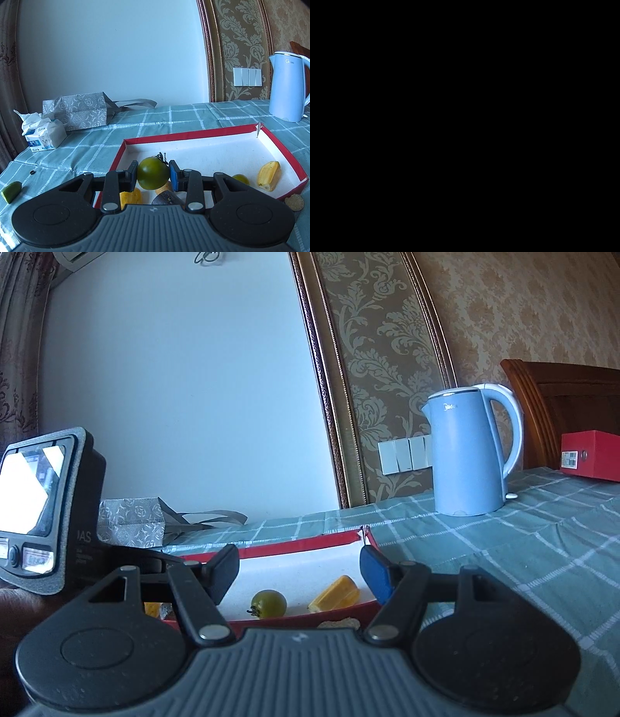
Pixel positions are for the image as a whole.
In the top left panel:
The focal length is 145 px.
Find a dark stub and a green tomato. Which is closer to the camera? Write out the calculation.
Dark stub: at (167, 199), depth ≈ 15.8 cm
Green tomato: at (152, 173), depth ≈ 12.7 cm
Compare the depths: 12.7 < 15.8
Answer: green tomato
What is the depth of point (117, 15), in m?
0.556
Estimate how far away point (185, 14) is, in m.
0.521
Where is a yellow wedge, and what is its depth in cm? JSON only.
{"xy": [269, 175], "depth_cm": 15.8}
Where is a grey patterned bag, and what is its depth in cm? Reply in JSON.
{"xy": [77, 110], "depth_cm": 47.4}
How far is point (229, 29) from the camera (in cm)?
48.5
